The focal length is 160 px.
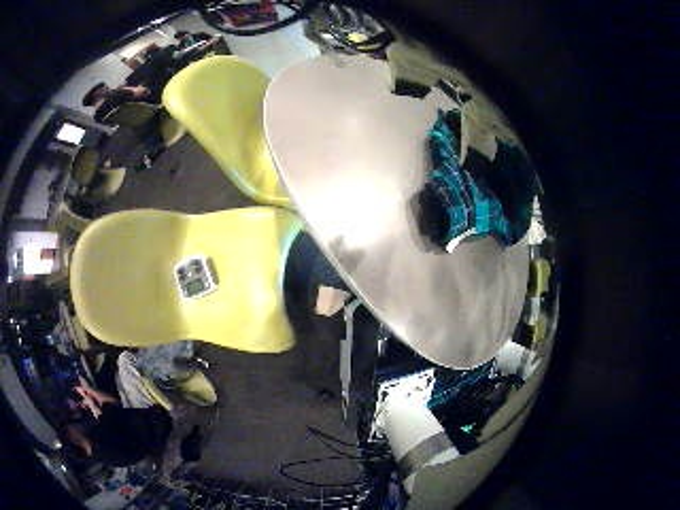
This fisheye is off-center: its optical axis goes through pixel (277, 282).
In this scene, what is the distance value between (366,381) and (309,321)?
1.900ft

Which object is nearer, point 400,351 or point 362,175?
point 362,175

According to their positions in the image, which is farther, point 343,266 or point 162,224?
point 162,224

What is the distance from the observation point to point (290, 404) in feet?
3.30

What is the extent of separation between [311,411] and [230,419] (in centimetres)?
73.2

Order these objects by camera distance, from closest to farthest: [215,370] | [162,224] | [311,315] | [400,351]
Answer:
[400,351]
[162,224]
[311,315]
[215,370]

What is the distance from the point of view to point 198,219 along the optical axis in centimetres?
54.0

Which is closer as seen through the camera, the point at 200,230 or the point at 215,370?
the point at 200,230

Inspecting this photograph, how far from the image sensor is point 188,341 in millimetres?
888

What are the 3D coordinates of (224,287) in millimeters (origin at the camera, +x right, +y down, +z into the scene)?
(-187, 18, 550)

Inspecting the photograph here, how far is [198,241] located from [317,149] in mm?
524

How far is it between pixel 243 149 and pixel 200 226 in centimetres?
31.0

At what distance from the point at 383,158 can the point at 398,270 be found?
157 millimetres

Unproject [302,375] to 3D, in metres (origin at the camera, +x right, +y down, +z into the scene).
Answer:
(0.176, 0.623, 0.971)

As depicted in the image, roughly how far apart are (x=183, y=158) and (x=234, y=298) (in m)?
1.47

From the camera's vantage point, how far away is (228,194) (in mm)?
1006

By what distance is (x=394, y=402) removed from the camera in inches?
8.11

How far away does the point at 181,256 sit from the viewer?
568mm

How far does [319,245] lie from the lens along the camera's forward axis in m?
0.18

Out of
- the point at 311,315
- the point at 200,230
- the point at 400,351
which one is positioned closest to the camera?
the point at 400,351

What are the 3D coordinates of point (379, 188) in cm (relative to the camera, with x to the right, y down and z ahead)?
(13.0, -12.0, 16.0)

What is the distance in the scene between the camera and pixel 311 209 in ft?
0.58

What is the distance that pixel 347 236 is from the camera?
17.2cm
